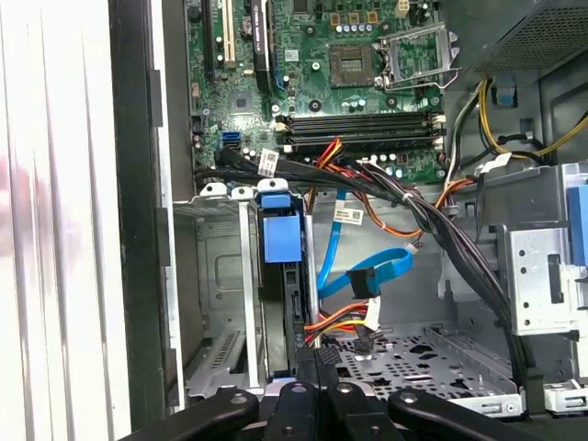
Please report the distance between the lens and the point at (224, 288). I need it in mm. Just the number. 364
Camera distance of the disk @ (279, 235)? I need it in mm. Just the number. 213
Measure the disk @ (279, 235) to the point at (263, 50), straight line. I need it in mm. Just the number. 163
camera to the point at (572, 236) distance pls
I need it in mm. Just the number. 209
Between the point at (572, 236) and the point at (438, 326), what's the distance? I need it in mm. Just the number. 188
